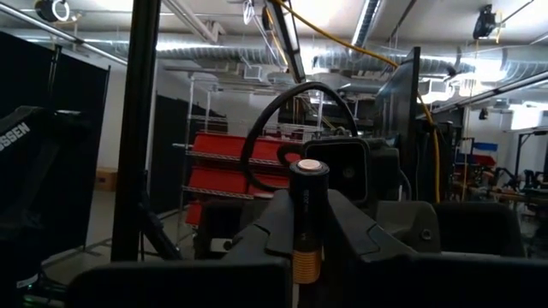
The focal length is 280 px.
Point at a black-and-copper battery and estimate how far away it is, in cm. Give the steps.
Pixel: (309, 176)
Endpoints: (304, 283), (309, 159)
Span in the image = √((309 − 304)² + (283 − 159)²) = 124 px
Actual span ≈ 4.3 cm
Distance = focal length × actual span / span in the image = 280 × 4.3 / 124 = 9.7 cm
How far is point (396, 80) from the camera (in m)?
0.885
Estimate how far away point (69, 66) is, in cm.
213.3
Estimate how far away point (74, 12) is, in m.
4.192
